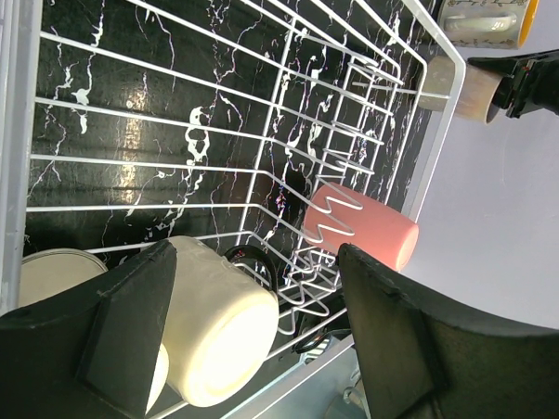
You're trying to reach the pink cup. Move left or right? Looks like right.
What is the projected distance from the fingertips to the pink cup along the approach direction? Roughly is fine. 5 inches or so.
